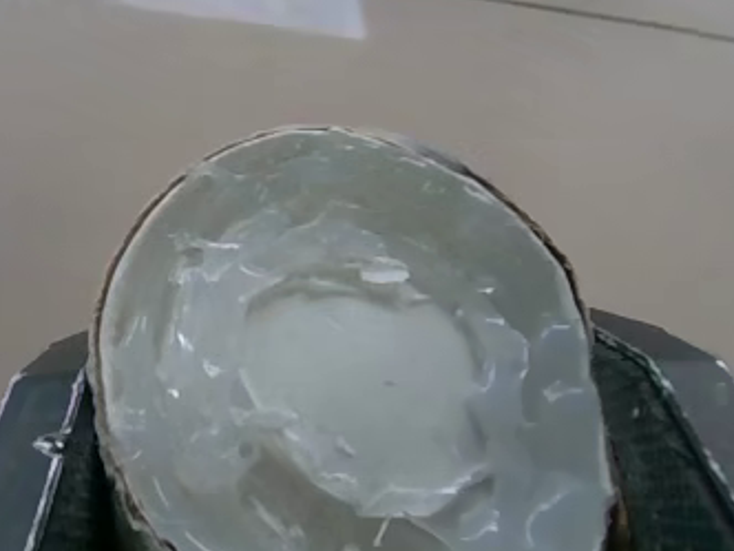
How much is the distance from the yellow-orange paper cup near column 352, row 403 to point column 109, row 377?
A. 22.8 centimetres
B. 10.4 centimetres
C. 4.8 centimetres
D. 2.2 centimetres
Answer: D. 2.2 centimetres
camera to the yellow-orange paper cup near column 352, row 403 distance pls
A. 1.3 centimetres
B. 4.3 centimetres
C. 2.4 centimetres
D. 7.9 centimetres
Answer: D. 7.9 centimetres
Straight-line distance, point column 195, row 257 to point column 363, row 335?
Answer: 1.8 centimetres
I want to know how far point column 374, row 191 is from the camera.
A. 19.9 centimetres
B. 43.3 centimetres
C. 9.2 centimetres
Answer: C. 9.2 centimetres
